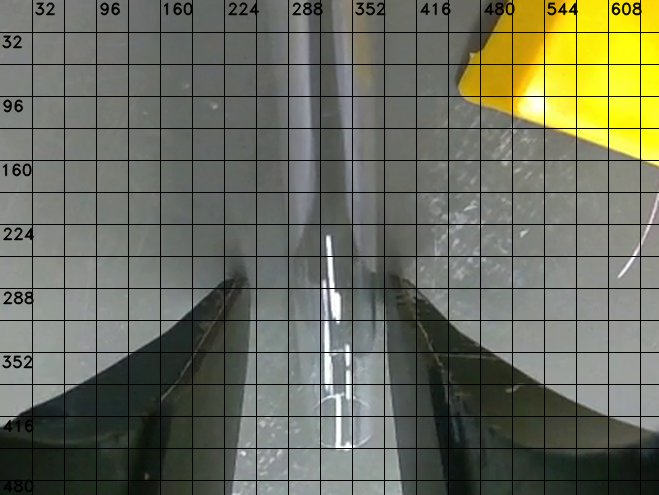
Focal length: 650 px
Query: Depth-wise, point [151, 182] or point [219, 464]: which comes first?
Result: point [219, 464]
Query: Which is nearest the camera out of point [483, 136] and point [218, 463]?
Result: point [218, 463]
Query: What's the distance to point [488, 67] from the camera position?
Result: approx. 11.4 cm
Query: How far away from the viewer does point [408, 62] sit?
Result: approx. 11.9 cm
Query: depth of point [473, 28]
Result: approx. 11.6 cm
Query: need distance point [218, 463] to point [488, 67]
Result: approx. 8.2 cm
